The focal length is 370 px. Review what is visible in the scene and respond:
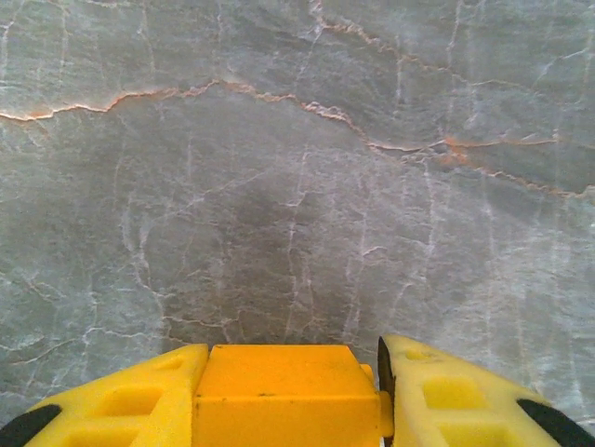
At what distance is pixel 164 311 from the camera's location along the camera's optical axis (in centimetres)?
10.8

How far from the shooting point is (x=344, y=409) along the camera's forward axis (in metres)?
0.07

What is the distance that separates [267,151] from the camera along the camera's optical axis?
11.0 centimetres

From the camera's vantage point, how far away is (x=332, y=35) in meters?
0.11

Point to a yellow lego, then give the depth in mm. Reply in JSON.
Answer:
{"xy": [280, 392], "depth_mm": 73}

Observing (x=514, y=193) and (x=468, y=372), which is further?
(x=514, y=193)

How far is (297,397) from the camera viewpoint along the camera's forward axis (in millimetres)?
71

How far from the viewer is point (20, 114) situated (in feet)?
0.34

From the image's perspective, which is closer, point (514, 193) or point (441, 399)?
point (441, 399)

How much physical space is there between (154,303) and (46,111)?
6.4 cm

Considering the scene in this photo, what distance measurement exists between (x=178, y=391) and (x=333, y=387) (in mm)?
31

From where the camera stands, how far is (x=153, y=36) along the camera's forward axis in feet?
0.35

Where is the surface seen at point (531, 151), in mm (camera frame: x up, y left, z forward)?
(24, -77, 118)

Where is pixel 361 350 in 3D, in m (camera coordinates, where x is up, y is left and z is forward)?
(-0.039, -0.021, 0.112)

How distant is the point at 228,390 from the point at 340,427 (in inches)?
0.93

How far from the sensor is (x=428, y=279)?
0.375 feet

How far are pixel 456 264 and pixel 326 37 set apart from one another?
8.2 centimetres

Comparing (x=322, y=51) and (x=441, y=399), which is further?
(x=322, y=51)
